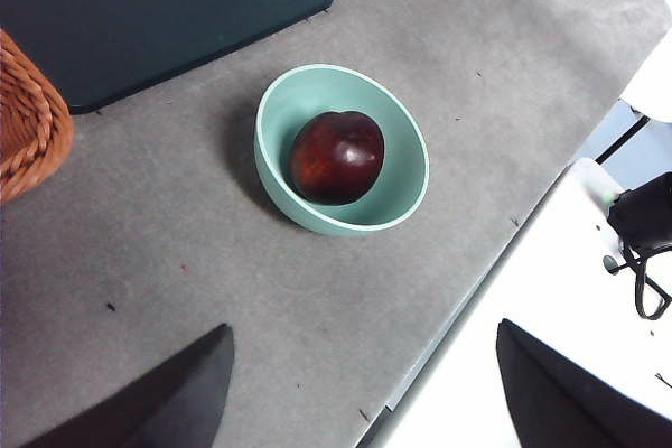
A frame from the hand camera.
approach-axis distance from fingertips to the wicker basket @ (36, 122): 13.2cm
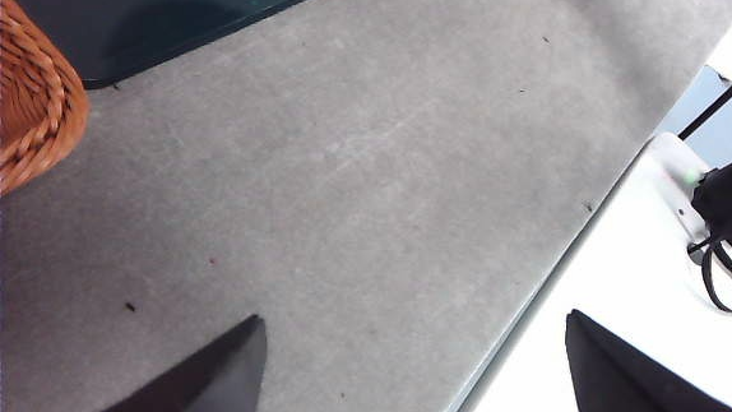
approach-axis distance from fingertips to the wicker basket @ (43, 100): 13.3cm
